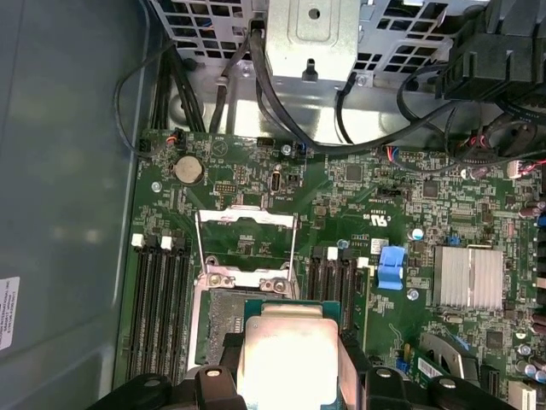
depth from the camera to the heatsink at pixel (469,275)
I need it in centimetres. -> Around 23.5 cm.
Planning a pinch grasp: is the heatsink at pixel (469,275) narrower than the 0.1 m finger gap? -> Yes.
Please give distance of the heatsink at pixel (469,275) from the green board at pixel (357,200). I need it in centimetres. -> Around 9.3 cm.
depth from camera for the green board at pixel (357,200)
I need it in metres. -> Around 0.252 m.
